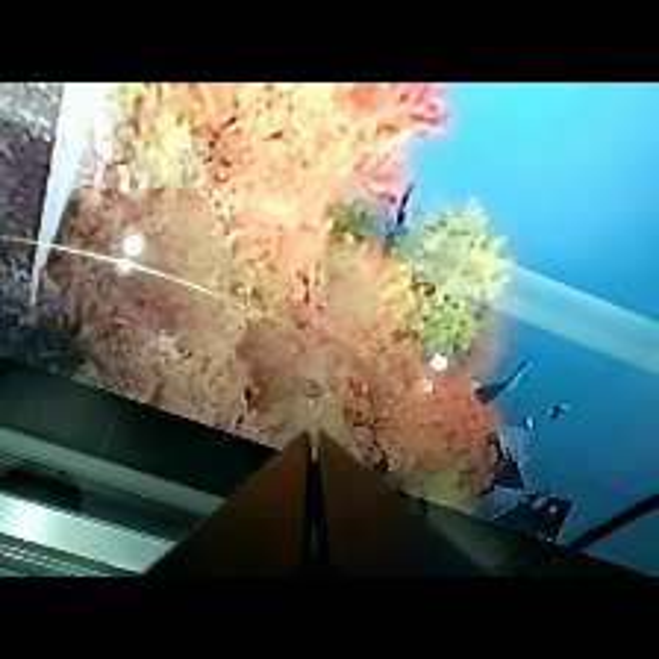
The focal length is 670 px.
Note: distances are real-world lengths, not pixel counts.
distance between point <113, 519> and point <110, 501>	0.3 inches.
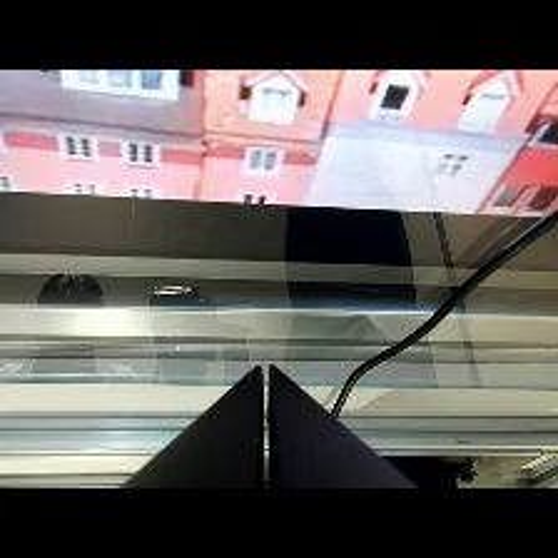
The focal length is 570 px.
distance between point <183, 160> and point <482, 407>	12.5 inches.
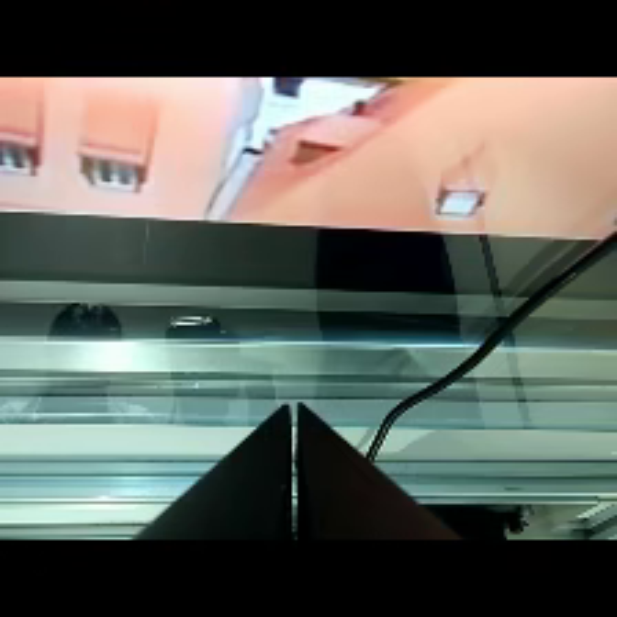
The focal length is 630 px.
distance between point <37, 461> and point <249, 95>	12.9 inches.
